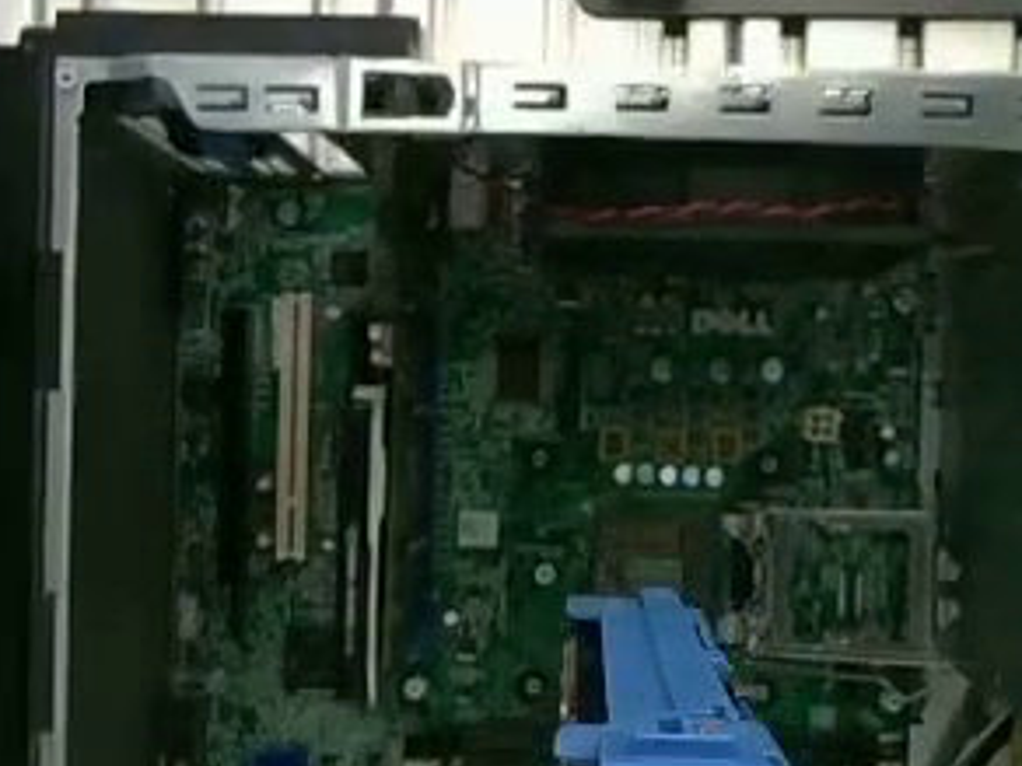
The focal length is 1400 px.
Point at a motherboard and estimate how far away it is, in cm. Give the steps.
Location: (474, 396)
Edge pixels: (181, 530), (936, 553)
Size in pixels = sqrt((936 - 181)^2 + (553 - 530)^2) = 755 px
Physical size ≈ 24.4 cm
Depth = focal length * physical size / size in pixels = 1400 * 24.4 / 755 = 45.2 cm
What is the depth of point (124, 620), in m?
0.381
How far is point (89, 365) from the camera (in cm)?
32.4
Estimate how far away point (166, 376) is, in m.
0.439
